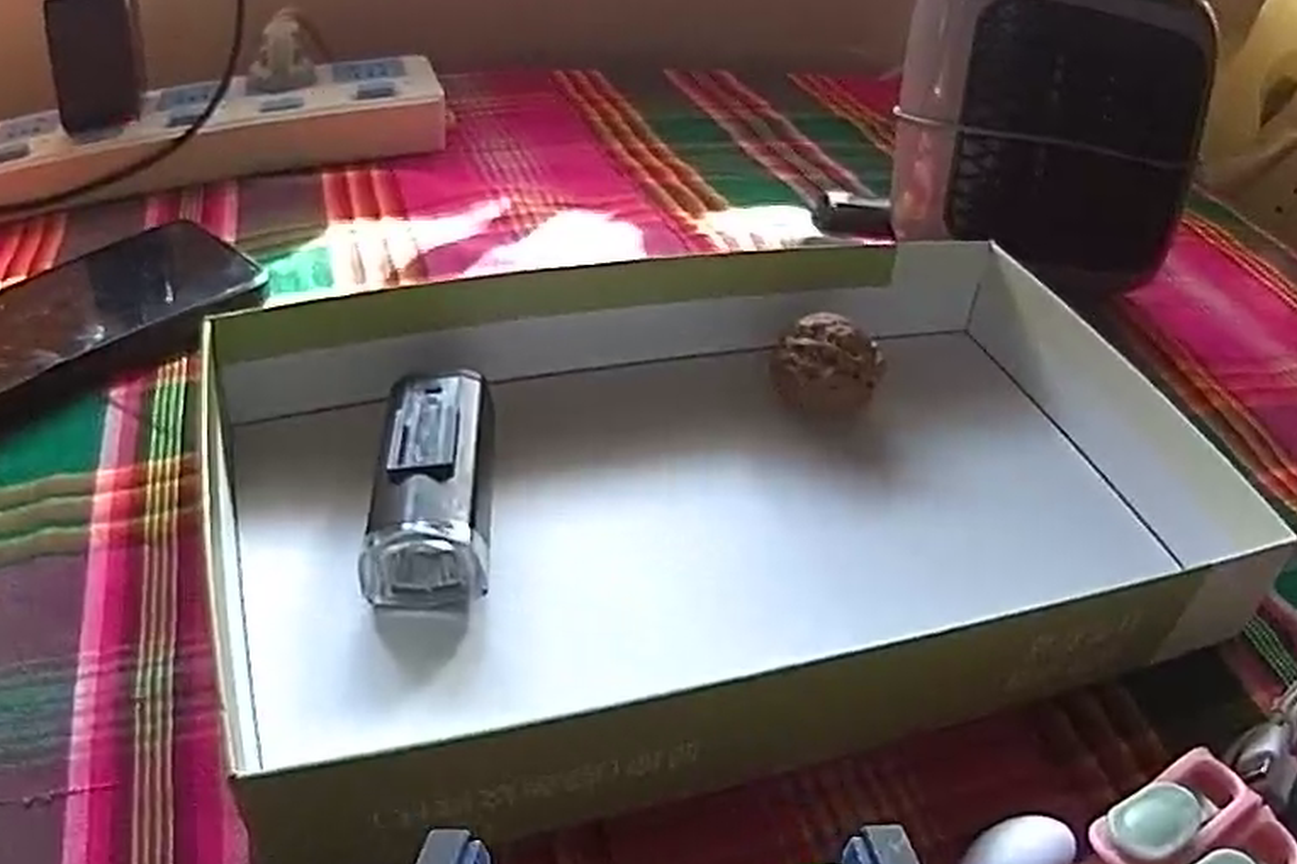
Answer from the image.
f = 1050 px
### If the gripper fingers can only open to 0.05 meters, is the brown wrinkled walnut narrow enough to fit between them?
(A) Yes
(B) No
A

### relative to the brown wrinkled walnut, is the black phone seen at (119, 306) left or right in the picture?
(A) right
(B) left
B

